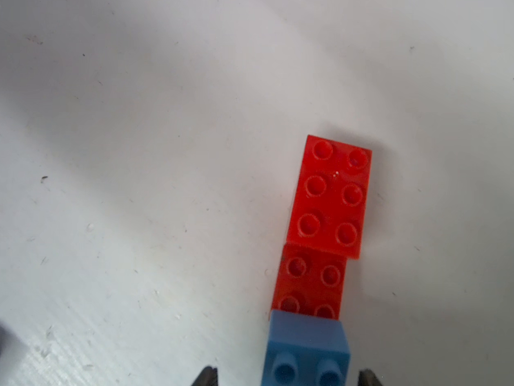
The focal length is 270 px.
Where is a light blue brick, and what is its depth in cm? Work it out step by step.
Location: (305, 366)
Edges: (264, 364), (346, 377)
Size in the image = √((346 − 264)² + (377 − 364)²) = 83 px
Real size ≈ 3.0 cm
Distance from the camera = focal length × real size / size in the image = 270 × 3.0 / 83 = 9.8 cm
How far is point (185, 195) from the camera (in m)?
0.16
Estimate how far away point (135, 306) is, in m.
0.14
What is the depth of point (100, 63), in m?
0.18
